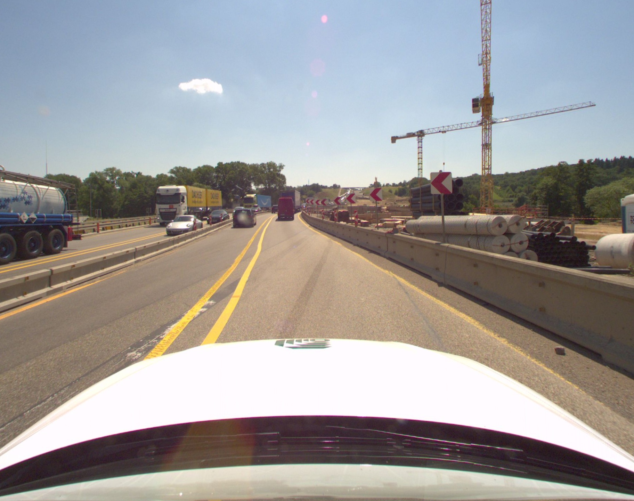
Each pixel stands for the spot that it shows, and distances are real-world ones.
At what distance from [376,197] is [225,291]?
8.31 m

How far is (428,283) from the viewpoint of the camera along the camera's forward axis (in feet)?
23.1

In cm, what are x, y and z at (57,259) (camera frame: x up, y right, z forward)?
(-33, -926, 1160)

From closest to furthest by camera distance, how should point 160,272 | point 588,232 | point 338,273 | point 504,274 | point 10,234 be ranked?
1. point 504,274
2. point 338,273
3. point 160,272
4. point 10,234
5. point 588,232

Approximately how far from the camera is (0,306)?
5293 millimetres

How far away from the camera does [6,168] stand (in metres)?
11.2

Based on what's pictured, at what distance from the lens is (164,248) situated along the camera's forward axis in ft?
43.9

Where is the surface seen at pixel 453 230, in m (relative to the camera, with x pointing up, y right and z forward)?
(0.58, 3.76, 9.61)

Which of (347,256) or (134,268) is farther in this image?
(347,256)

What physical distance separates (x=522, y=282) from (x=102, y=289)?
7.64 metres

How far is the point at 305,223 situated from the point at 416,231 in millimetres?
23670

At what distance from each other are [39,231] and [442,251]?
1384cm

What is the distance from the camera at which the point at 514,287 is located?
5010 millimetres

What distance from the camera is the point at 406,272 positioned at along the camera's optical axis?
8.20 metres

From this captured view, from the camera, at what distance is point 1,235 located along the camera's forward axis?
1030cm

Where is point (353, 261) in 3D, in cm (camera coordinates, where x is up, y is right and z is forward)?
(-30, 107, 1026)

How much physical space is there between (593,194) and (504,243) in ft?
281

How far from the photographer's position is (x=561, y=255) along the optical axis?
27.8 ft

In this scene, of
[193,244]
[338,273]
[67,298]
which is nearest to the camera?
[67,298]

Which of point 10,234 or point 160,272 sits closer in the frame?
point 160,272

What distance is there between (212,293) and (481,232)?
661cm

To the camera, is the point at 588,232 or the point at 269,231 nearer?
the point at 269,231

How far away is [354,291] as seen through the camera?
6.48m
